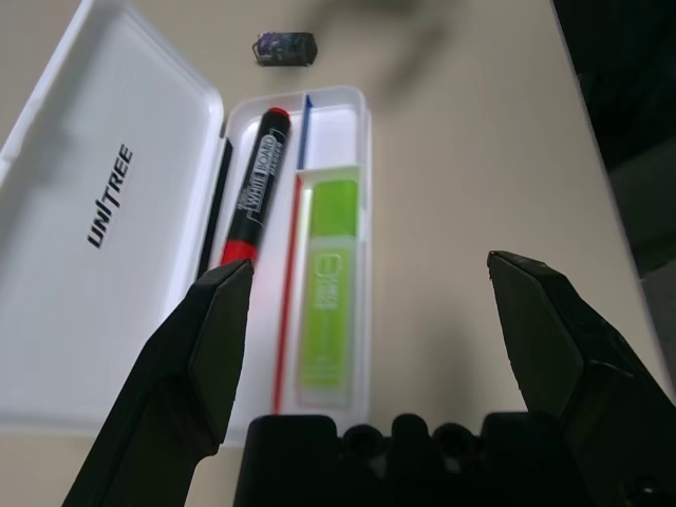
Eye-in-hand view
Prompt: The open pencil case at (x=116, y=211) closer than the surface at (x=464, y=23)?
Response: yes

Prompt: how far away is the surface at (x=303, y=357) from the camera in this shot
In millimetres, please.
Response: 182 millimetres

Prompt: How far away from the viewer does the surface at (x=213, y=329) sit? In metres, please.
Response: 0.092 metres

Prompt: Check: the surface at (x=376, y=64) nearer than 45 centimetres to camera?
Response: yes

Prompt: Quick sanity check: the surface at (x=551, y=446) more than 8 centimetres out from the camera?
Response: no

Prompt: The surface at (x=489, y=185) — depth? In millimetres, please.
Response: 215 millimetres

